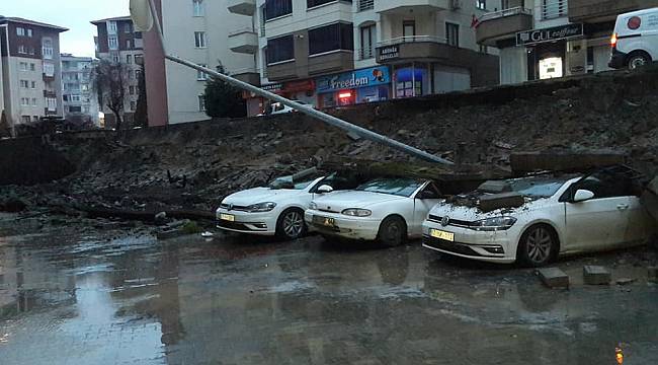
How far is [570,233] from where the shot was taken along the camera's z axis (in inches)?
334

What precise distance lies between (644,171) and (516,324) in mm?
6037

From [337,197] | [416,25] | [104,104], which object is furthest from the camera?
[104,104]

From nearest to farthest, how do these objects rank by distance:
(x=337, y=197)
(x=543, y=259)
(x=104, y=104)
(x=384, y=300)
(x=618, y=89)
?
(x=384, y=300) → (x=543, y=259) → (x=337, y=197) → (x=618, y=89) → (x=104, y=104)

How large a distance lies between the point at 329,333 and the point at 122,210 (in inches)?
601

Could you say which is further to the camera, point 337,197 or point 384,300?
point 337,197

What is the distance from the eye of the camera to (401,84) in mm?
35062

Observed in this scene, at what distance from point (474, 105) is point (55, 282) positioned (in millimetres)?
13149

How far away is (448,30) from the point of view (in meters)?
36.0

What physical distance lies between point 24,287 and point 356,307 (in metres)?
5.24

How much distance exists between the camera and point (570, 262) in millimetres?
8664

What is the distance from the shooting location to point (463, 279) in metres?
8.02

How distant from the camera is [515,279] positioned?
7.82 m

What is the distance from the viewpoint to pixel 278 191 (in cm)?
1227

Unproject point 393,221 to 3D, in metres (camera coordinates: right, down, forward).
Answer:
(1.09, 0.66, 10.32)

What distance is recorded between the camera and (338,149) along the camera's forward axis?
68.0ft

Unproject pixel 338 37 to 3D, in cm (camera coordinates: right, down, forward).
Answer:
(59, -893, 3750)

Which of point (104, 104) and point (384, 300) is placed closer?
point (384, 300)

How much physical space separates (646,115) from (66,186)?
27409 millimetres

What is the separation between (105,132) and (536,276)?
3407 centimetres

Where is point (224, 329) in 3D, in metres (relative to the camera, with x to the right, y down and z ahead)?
(-1.05, 1.47, 6.14)

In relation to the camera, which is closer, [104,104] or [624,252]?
[624,252]

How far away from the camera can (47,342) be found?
5.96 m
